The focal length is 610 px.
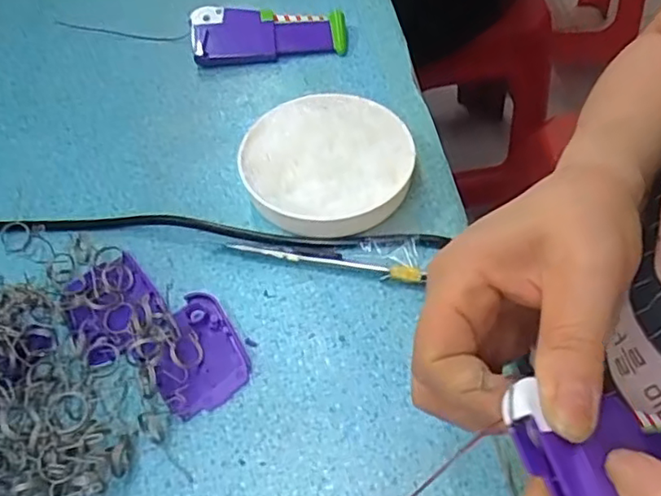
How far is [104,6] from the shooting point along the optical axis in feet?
1.723

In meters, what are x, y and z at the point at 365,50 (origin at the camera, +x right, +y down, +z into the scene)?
(0.027, -0.155, 0.475)

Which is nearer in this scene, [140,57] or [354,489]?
[354,489]

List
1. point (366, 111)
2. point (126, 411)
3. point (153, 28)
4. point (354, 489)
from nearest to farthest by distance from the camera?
point (354, 489), point (126, 411), point (366, 111), point (153, 28)

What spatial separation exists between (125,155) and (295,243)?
0.149 meters

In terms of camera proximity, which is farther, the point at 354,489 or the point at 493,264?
the point at 354,489

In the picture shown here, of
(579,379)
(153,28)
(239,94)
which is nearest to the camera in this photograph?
(579,379)

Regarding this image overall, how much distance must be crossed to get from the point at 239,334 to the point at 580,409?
200mm

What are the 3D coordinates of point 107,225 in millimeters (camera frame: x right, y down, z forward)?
(-141, -14, 391)

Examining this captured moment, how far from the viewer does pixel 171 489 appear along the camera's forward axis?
0.301 m

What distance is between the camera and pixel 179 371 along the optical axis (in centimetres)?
32.3

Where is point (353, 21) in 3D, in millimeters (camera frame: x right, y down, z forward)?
(19, -186, 495)

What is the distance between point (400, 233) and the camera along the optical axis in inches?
14.32

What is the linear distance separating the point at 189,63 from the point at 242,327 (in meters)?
0.237

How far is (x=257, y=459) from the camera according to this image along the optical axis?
0.306 m

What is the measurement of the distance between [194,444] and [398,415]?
103 mm

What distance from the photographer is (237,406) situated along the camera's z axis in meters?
0.322

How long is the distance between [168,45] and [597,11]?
145.5cm

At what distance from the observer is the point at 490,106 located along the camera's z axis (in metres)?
1.447

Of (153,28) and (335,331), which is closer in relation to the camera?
(335,331)

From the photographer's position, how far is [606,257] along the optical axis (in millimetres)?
208

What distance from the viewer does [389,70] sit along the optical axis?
456 millimetres

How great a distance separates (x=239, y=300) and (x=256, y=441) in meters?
0.082
